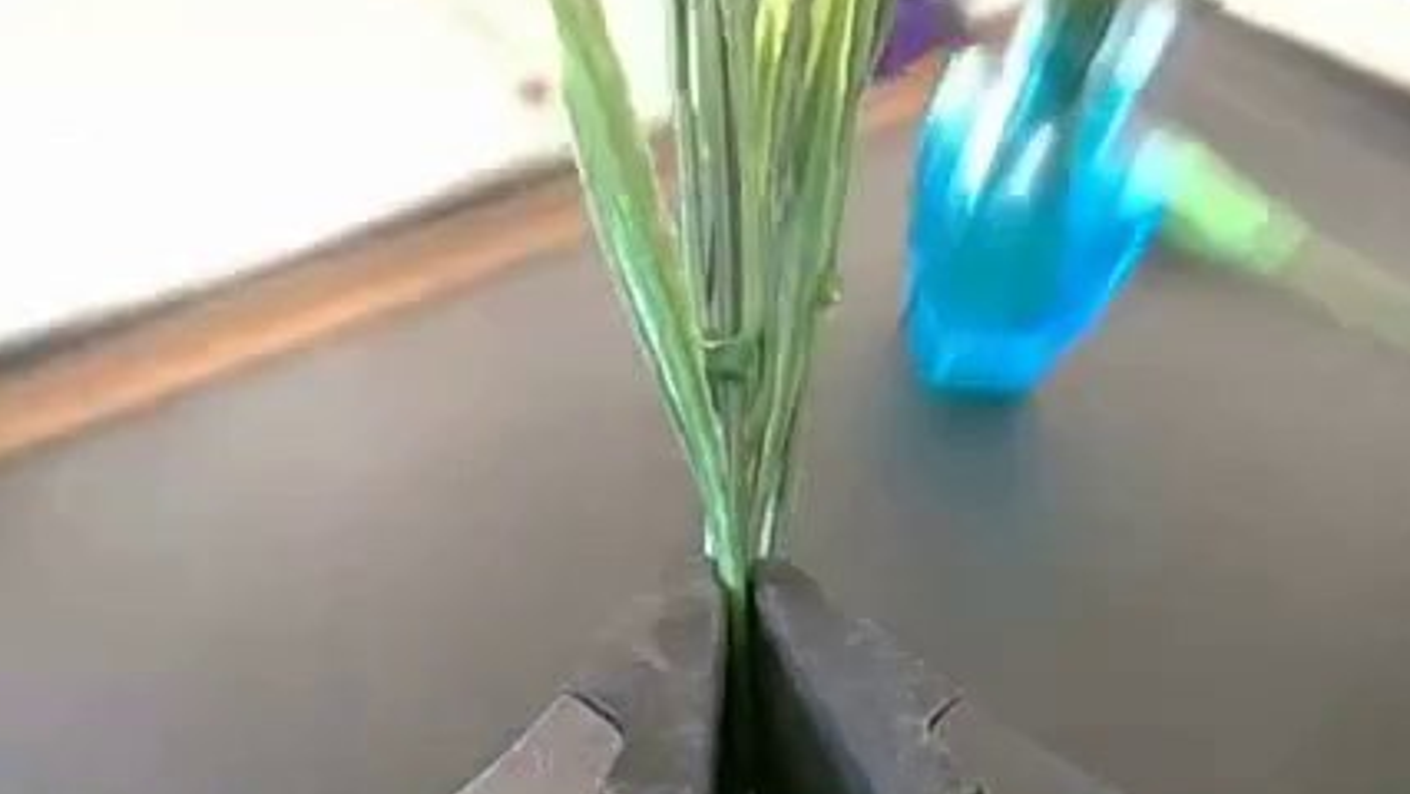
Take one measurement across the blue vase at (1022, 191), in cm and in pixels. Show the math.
Real size ≈ 8.2 cm
Edges: (913, 185), (1168, 200)
Size in the image = √((1168 − 913)² + (200 − 185)²) = 255 px
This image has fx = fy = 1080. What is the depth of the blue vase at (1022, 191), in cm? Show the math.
Depth = focal length × real size ÷ size in the image = 1080 × 8.2 ÷ 255 = 34.7 cm
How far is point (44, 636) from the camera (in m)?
0.301
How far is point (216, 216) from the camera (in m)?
0.449
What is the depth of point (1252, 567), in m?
0.352
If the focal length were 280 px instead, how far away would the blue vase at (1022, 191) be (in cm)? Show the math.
Depth = focal length × real size ÷ size in the image = 280 × 8.2 ÷ 255 = 9.0 cm
